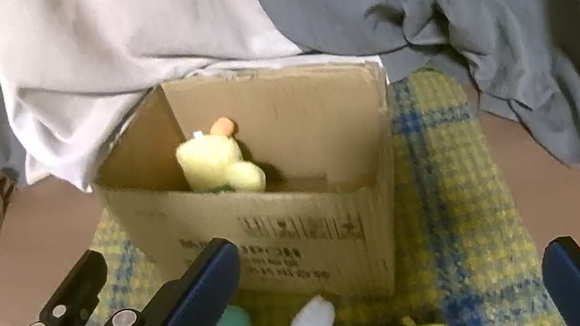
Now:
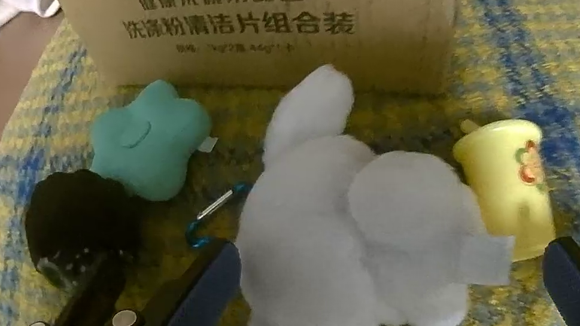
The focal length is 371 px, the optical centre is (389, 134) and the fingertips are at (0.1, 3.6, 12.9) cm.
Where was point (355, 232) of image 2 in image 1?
out of view
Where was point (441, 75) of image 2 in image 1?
[389, 288]
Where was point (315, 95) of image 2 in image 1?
[313, 316]
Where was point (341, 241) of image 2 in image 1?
out of view
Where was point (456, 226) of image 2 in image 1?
out of view
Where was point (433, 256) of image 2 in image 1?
out of view
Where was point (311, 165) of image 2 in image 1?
out of view
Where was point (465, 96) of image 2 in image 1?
[408, 295]
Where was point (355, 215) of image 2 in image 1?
out of view
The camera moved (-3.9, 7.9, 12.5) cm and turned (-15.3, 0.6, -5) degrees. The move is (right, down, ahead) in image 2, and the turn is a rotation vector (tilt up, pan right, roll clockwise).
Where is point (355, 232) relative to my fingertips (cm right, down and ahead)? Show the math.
In image 1: out of view, so can't triangulate
Depth ≈ 11.1 cm
Right of the camera = (x - centre x) · depth / focal length = (355 - 389) · 11.1 / 371 = -1.0 cm
Down from the camera = (y - centre y) · depth / focal length = (232 - 134) · 11.1 / 371 = 2.9 cm
Offset = (right, down, depth) - fingertips = (-1.0, 2.9, 11.1) - (0.1, 3.6, 12.9) = (-1.1, -0.7, -1.8) cm
Is that point where the fingertips would close? maybe
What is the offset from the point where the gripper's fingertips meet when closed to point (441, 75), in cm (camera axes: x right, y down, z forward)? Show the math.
In image 1: (389, 288)
Lens distortion: too large to triangulate
Depth ≈ 19.1 cm
Right of the camera = (x - centre x) · depth / focal length = (441 - 389) · 19.1 / 371 = 2.7 cm
Down from the camera = (y - centre y) · depth / focal length = (75 - 134) · 19.1 / 371 = -3.0 cm
Offset = (right, down, depth) - fingertips = (2.7, -3.0, 19.1) - (0.1, 3.6, 12.9) = (2.6, -6.6, 6.2) cm
Is that point where the fingertips would close? no
